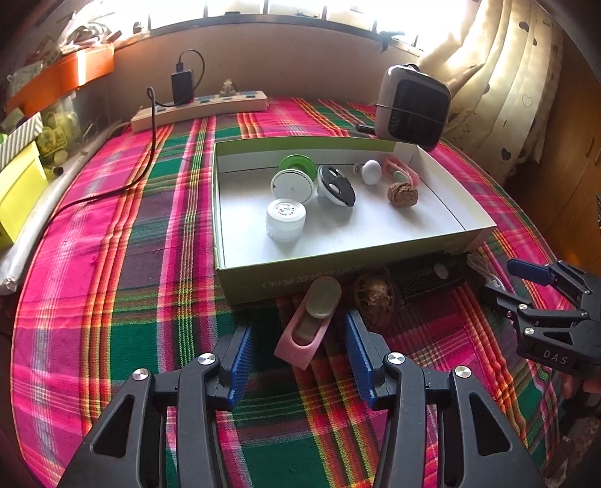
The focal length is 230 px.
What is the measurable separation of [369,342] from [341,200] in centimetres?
11.9

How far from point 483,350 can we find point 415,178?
7.29 inches

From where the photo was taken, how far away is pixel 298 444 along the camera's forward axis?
0.09 meters

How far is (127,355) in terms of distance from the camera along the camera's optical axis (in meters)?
0.10

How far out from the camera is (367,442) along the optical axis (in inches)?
3.43

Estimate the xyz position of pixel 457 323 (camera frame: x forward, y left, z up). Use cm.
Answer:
(13.5, -11.4, -4.9)

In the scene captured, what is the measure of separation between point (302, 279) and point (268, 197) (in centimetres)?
9.3

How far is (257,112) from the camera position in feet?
1.12

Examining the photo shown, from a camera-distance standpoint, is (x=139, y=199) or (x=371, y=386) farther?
(x=139, y=199)

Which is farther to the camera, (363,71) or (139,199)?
(363,71)

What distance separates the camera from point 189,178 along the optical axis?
0.658 ft

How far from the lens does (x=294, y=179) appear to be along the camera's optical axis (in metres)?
0.17

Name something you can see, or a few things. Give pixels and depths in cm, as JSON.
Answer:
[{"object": "shallow green-and-white cardboard box", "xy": [338, 262], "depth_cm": 12.0}, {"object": "pink oblong plastic case", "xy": [306, 327], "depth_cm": 10.7}]

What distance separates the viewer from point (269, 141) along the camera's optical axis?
19.6cm

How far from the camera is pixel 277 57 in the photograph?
15.09 inches

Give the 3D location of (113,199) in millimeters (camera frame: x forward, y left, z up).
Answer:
(174, 191, 57)

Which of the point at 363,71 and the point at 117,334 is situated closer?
the point at 117,334

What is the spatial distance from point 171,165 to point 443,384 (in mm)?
288
